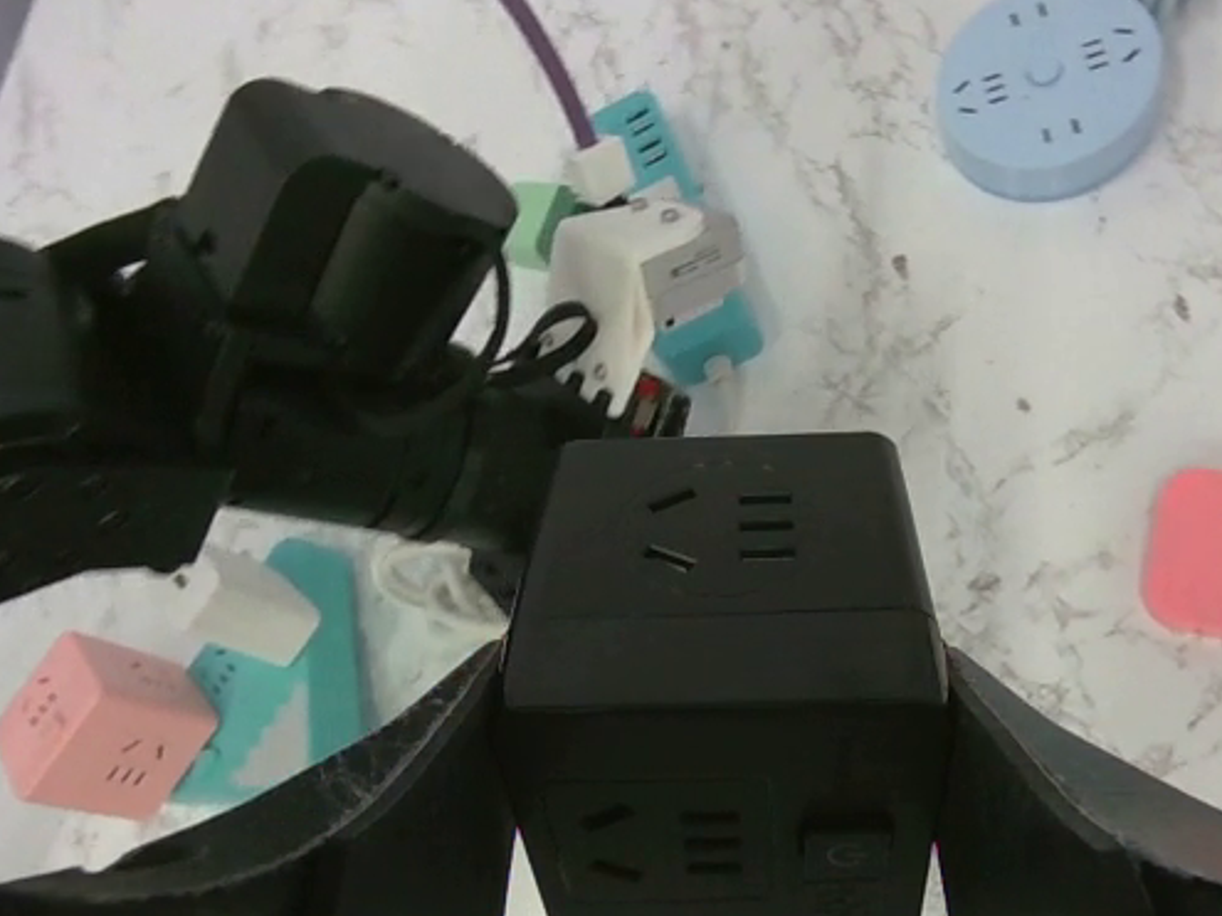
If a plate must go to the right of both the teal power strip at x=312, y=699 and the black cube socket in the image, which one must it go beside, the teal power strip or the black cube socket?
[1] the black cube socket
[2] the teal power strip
[1] the black cube socket
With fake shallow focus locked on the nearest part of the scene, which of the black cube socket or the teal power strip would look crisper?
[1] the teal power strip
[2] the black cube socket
[2] the black cube socket
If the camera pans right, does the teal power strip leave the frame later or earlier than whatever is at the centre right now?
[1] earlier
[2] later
[1] earlier
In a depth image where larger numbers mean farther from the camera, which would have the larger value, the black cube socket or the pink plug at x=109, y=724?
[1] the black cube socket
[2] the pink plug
[2] the pink plug
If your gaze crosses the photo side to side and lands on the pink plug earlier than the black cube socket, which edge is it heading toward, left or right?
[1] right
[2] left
[1] right
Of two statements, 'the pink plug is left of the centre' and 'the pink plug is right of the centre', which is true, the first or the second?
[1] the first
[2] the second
[1] the first
